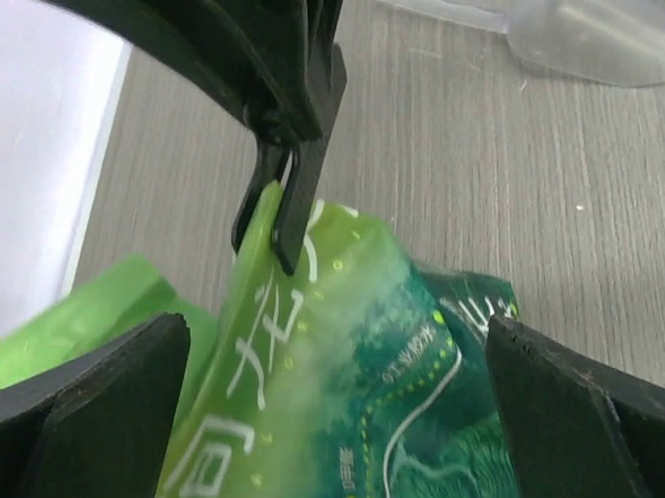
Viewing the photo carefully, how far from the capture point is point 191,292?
400mm

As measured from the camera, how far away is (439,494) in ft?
0.631

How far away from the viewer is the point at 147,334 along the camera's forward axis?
0.123 meters

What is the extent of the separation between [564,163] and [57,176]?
0.448 metres

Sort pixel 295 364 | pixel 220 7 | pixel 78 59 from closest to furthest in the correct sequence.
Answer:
pixel 220 7 → pixel 295 364 → pixel 78 59

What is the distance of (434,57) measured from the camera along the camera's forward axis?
0.378 meters

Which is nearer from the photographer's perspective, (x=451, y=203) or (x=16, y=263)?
(x=451, y=203)

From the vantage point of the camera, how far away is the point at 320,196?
0.379 metres

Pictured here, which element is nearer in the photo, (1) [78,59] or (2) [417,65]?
(2) [417,65]

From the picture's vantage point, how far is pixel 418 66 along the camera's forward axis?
15.02 inches

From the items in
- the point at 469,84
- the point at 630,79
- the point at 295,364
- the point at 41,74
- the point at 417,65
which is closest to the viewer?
the point at 295,364

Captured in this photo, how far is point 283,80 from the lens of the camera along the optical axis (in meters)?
0.136

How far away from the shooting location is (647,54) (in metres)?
0.303

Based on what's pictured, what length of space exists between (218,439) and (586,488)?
111 mm

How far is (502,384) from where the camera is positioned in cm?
13.4

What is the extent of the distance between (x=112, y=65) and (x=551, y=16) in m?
0.442

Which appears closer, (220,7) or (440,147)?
(220,7)

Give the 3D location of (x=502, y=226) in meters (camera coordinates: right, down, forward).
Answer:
(0.104, -0.014, 0.313)

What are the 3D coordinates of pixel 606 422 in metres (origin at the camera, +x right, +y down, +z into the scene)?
(0.044, 0.028, 0.081)

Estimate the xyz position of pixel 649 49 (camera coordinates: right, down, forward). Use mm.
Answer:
(189, -119, 302)

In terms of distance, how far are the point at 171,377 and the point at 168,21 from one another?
0.086m

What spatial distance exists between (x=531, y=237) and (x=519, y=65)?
125 mm

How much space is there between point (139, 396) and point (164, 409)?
0.018 meters
